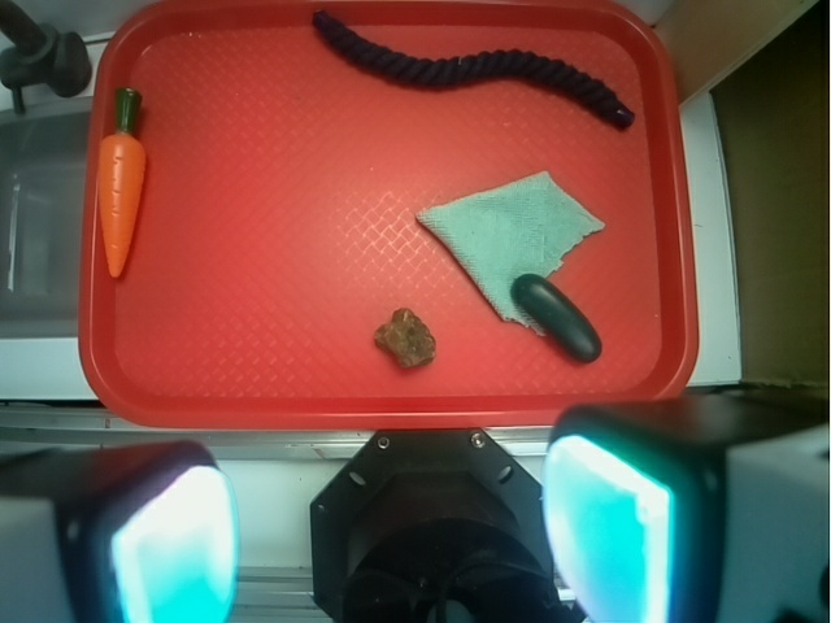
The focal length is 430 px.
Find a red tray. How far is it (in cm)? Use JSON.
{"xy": [390, 403], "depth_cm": 28.1}
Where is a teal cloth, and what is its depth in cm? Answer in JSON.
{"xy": [513, 235], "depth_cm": 28.9}
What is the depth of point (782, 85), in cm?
25.2
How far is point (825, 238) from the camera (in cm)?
23.6
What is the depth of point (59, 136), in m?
0.295
